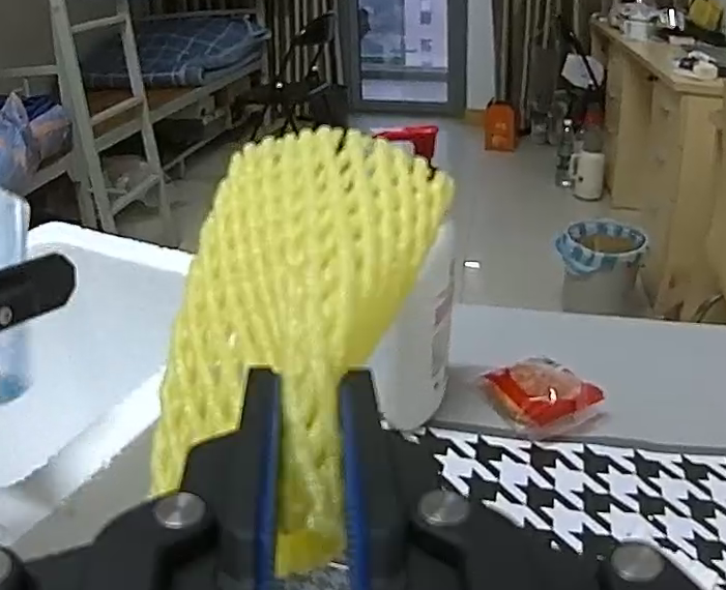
From the lens, the red packet at (546, 389) is about 0.421 m away.
Measured from the camera, the closer of the houndstooth cloth at (670, 493) and point (487, 238) is the houndstooth cloth at (670, 493).
The image puts the box at (100, 348) at a depth of 0.340 m.
